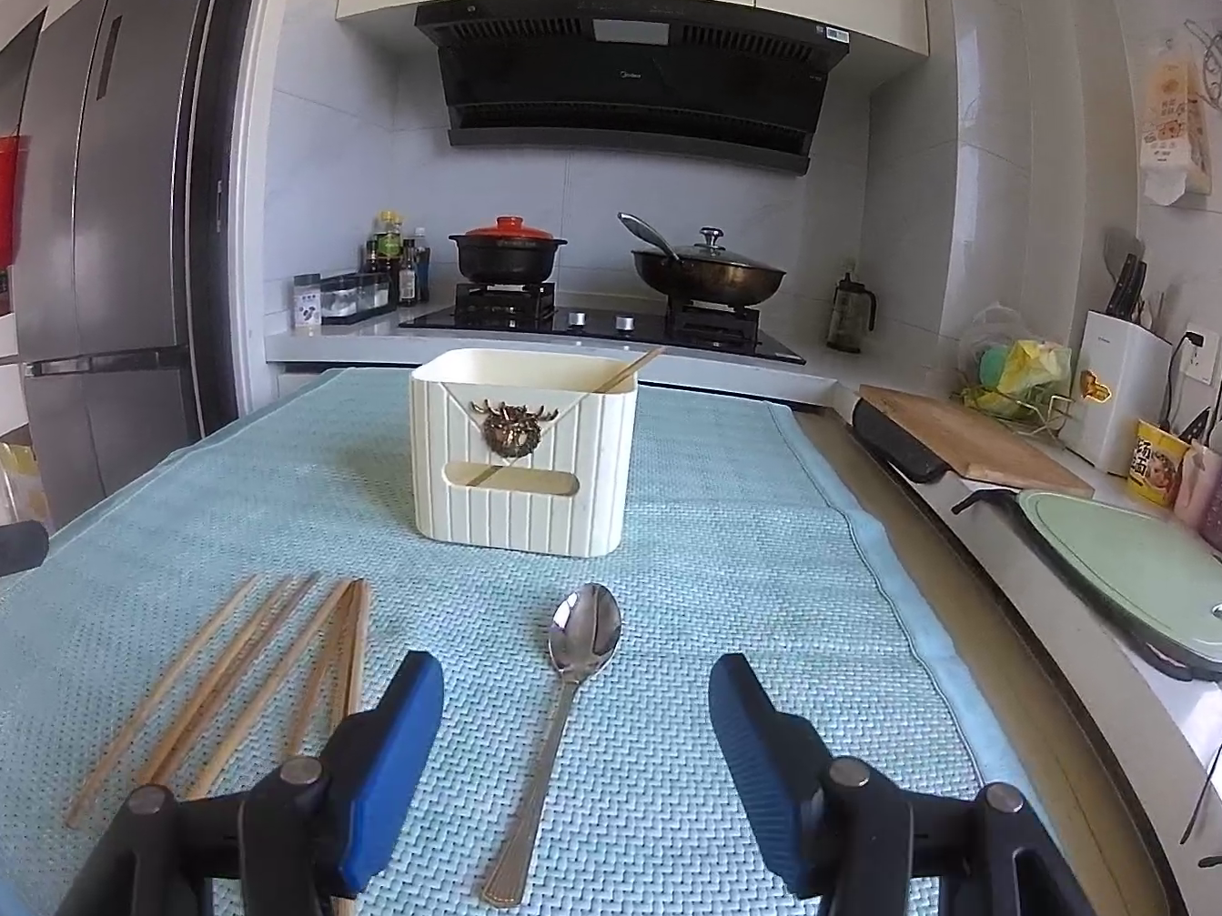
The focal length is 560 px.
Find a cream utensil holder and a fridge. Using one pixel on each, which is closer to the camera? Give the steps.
Cream utensil holder: at (554, 496), depth ≈ 39.0 cm
Fridge: at (135, 418), depth ≈ 95.6 cm
Depths: 39.0 < 95.6
Closer: cream utensil holder
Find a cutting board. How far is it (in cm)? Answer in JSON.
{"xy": [979, 447], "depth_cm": 49.8}
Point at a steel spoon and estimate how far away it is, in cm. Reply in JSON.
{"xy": [584, 628], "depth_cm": 31.2}
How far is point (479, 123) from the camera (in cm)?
110.8
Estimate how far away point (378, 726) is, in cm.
8.8
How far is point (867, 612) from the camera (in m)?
0.363
